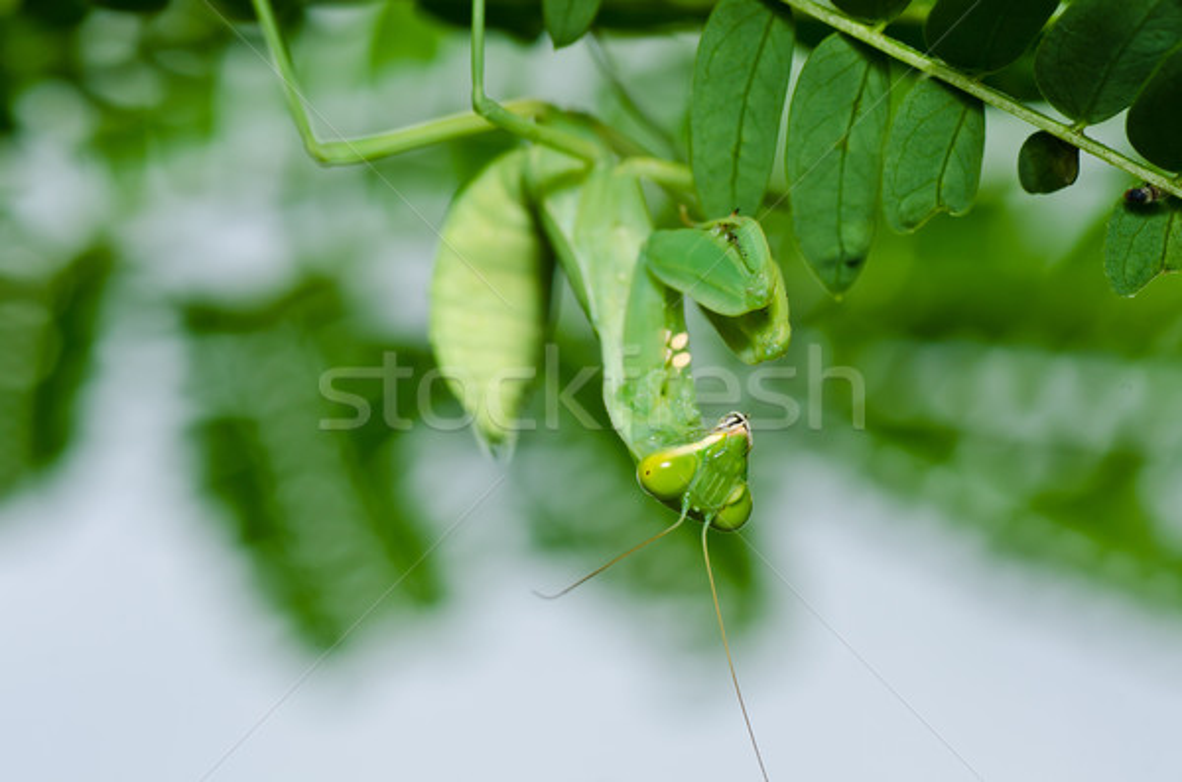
What's the 3D distance the curled leaf @ x=836, y=156 to the point at x=56, y=95? Use cm.

7.9

What's the depth of the curled leaf @ x=836, y=156 in this frame? Use cm.

9.6

Judging from the image, how far is the point at x=50, y=152 from the point at x=170, y=103? Use cm.

1.3

